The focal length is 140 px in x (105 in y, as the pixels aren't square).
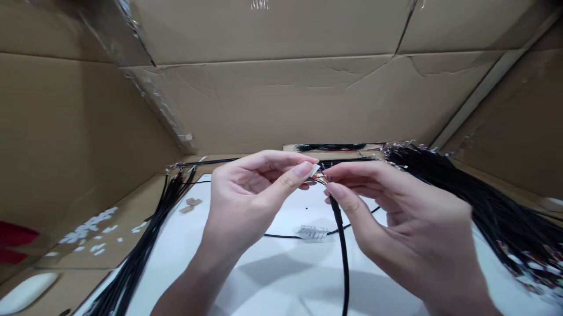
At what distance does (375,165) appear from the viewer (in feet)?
0.308

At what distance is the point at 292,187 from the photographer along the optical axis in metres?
0.104

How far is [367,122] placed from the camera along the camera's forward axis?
22.74 inches

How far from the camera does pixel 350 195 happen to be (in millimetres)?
102

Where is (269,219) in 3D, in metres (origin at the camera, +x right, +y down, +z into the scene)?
(-0.011, 0.054, 0.091)

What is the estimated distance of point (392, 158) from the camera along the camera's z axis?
1.940 ft

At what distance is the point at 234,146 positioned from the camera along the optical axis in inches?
26.30

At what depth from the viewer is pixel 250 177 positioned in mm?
121

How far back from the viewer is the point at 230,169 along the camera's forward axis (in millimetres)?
107

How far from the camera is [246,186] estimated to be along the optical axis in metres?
0.125

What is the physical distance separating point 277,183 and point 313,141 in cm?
57.4

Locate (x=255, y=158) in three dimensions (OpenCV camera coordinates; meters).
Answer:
(-0.025, 0.002, 0.114)

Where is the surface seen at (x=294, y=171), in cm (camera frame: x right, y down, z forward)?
(0.6, 1.5, 11.0)
